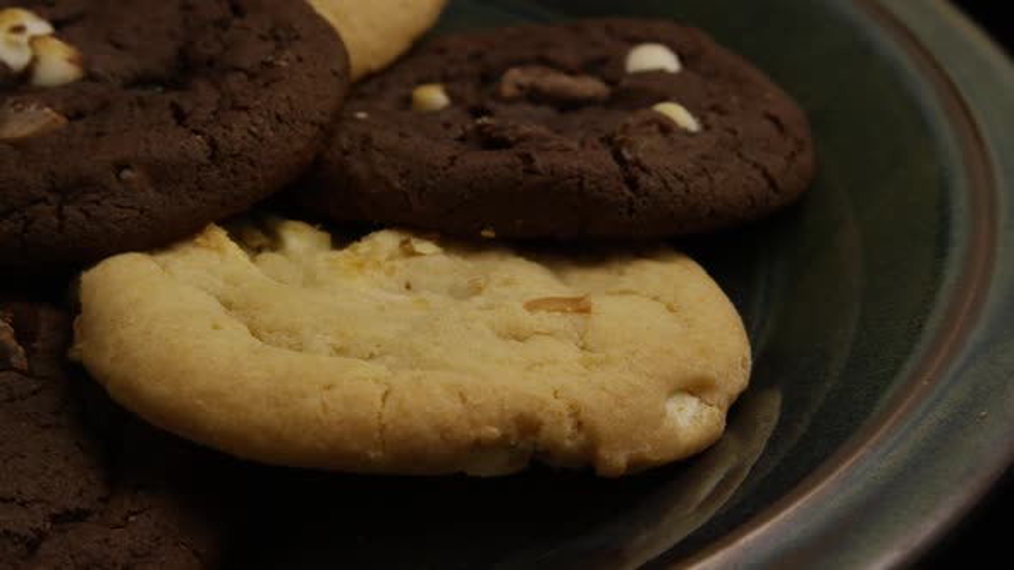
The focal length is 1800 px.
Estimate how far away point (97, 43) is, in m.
0.22
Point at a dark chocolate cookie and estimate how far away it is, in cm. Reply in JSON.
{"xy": [566, 138], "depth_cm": 22.2}
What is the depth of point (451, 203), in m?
0.22
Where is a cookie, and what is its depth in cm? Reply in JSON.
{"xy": [416, 351], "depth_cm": 19.8}
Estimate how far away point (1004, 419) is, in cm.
19.8
